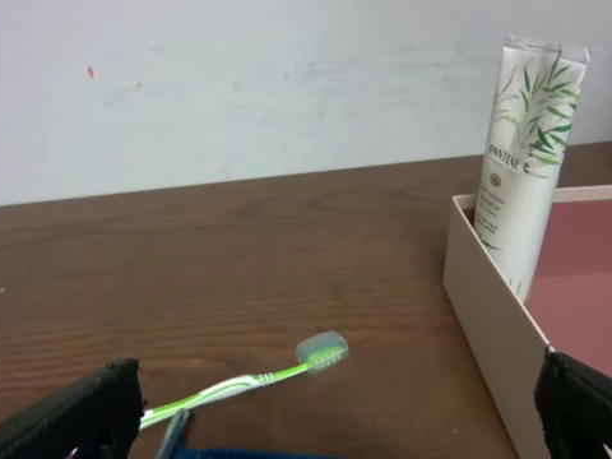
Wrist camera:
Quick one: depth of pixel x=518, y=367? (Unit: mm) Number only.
225
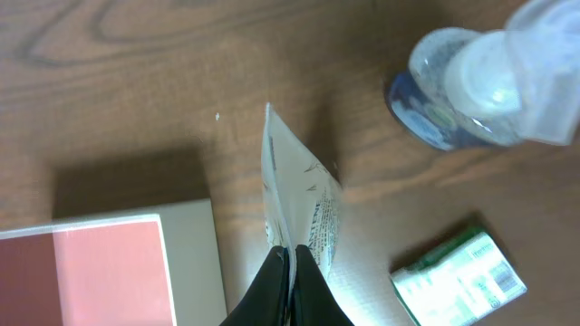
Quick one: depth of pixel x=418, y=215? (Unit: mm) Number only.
264
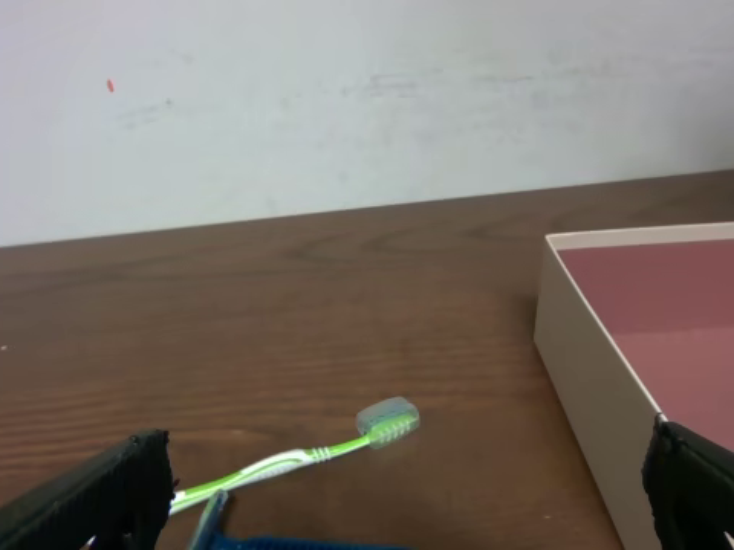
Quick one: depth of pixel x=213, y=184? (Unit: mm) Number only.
597
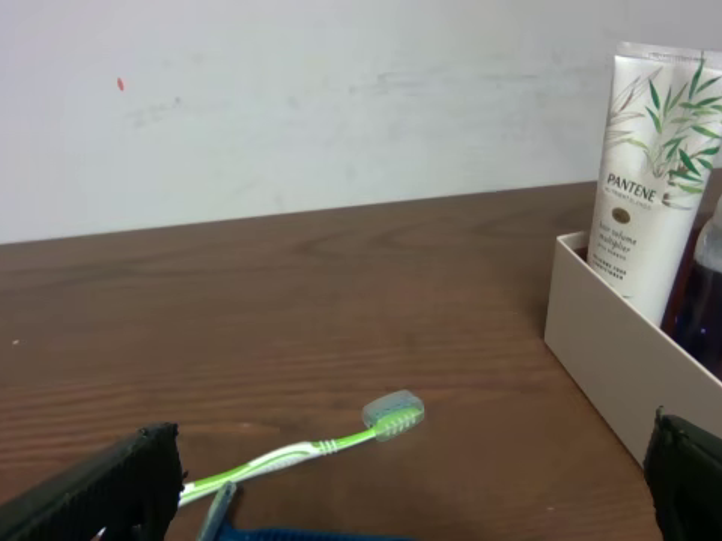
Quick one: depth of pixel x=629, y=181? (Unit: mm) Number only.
257
